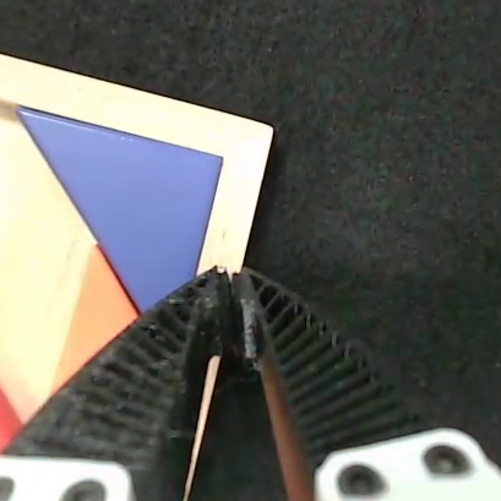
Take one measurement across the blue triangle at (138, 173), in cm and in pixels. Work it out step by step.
True size ≈ 2.9 cm
Opposite edges: (78, 211), (182, 147)
Apparent size = √((182 - 78)² + (211 - 147)²) = 122 px
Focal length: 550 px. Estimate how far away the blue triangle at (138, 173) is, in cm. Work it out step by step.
Depth = focal length · true size / apparent size = 550 · 2.9 / 122 = 13.1 cm
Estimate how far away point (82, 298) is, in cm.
13.5
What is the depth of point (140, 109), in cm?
13.5
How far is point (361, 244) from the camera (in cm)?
14.3
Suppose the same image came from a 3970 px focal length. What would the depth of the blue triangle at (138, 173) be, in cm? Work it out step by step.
Depth = focal length · true size / apparent size = 3970 · 2.9 / 122 = 94.4 cm
